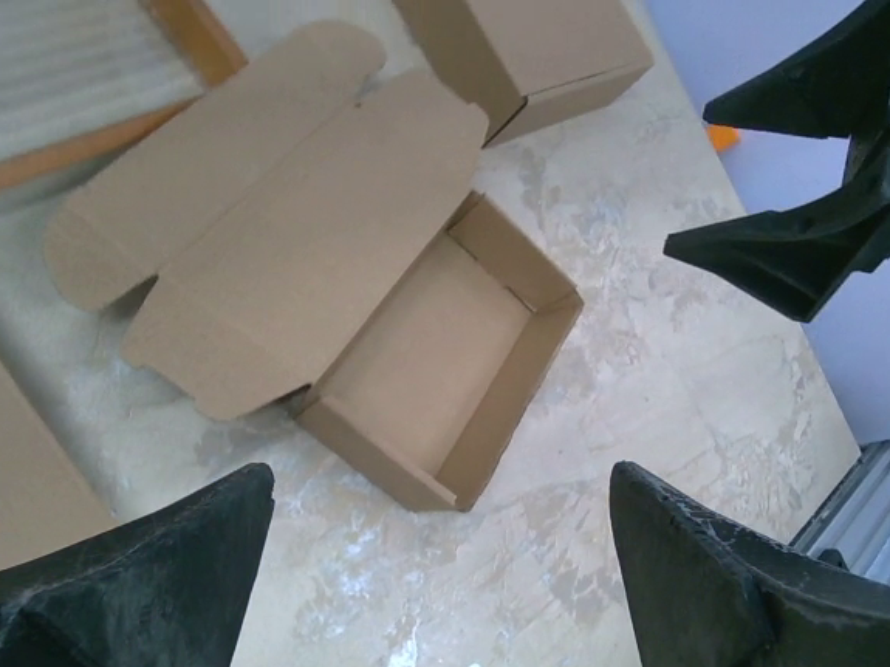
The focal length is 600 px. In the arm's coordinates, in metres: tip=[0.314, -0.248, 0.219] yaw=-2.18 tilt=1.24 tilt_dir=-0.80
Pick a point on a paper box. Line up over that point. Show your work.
Paper box: pixel (34, 506)
Going straight down, the gripper lands at: (256, 542)
Offset right in the picture ≈ -0.096 m
Offset up in the picture ≈ 0.006 m
Picture right, in the arm's axes = (cos(yaw), sin(yaw)) = (cos(-2.18), sin(-2.18)) = (-0.572, -0.820)
Picture up, in the arm's axes = (-sin(yaw), cos(yaw)) = (0.820, -0.572)
Move = offset right × picture right + offset up × picture up = -0.096 × (-0.572, -0.820) + 0.006 × (0.820, -0.572) = (0.060, 0.075) m
Target = tip + move = (0.314, -0.248) + (0.060, 0.075) = (0.374, -0.173) m
Distance to move = √(0.060² + 0.075²) = 0.096 m
Already lined up (within 0.02 m)? 0.096 ≥ 0.02, so no
